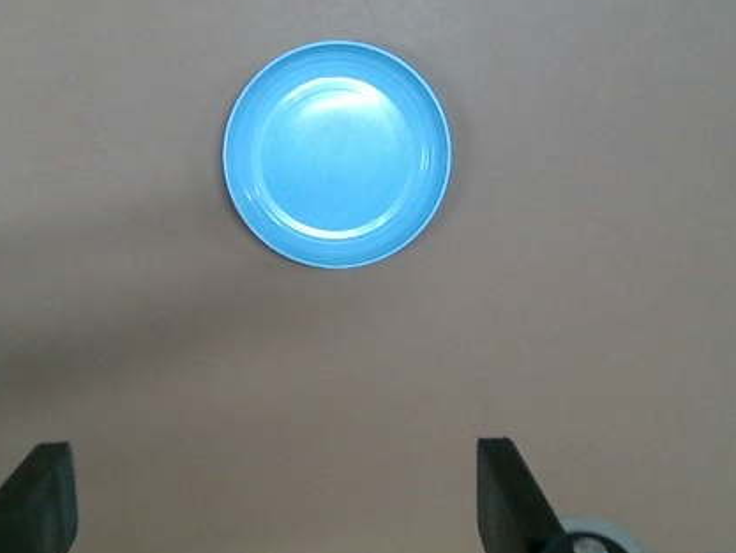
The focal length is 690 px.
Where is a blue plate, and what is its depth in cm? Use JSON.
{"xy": [337, 154], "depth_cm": 60.7}
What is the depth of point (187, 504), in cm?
66.0
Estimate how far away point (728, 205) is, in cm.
63.2
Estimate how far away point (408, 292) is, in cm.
63.4
